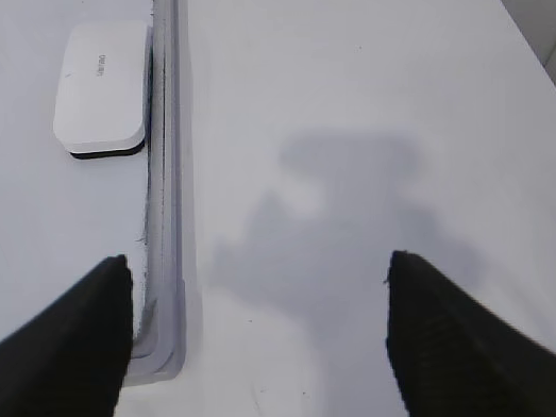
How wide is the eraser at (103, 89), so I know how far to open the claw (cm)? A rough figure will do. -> around 6 cm
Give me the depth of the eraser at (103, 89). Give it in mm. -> around 376 mm
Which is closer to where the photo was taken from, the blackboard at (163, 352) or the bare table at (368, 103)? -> the blackboard
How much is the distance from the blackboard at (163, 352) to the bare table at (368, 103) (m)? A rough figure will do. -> around 0.25 m
